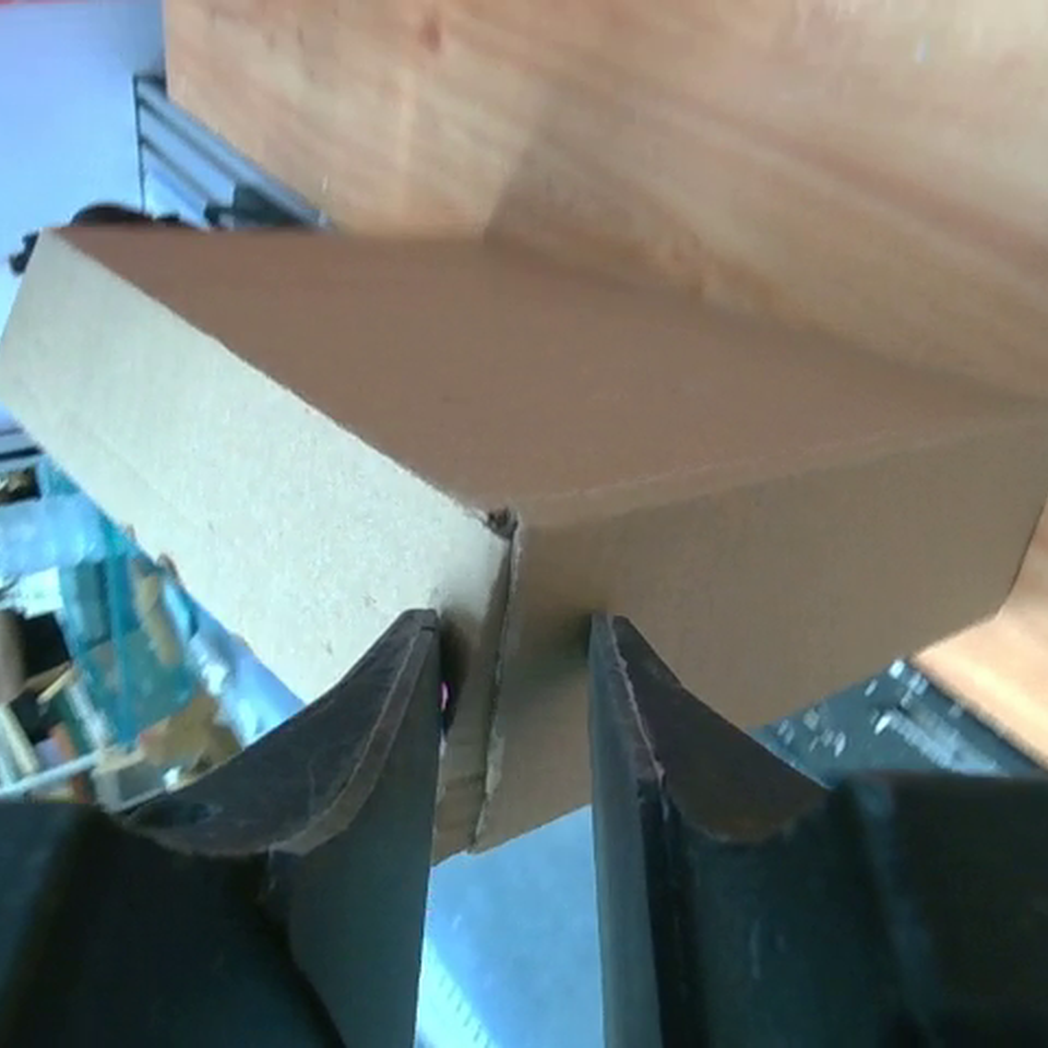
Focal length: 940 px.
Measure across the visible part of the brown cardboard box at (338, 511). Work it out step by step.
True size ≈ 23.7 cm
Edge pixels: (22, 422), (881, 665)
Size in pixels = sqrt((881 - 22)^2 + (665 - 422)^2) = 893 px
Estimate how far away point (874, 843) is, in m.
0.03
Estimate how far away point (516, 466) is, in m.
0.15
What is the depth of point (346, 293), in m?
0.26
